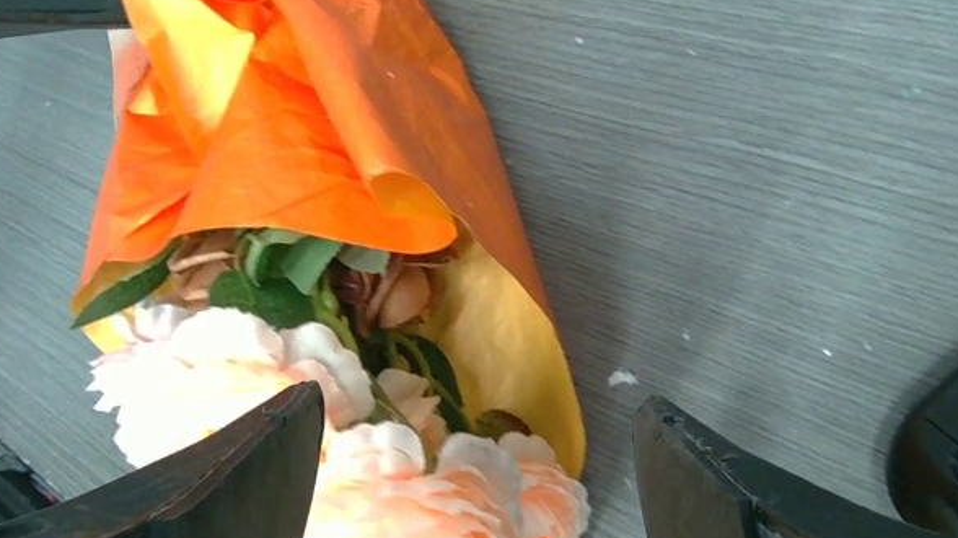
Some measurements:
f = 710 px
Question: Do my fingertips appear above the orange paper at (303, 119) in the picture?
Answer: no

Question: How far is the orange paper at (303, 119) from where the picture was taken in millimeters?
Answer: about 249 mm

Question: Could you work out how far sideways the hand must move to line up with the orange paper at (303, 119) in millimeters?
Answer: 63 mm to the left

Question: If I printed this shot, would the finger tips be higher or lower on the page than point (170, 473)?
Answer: higher

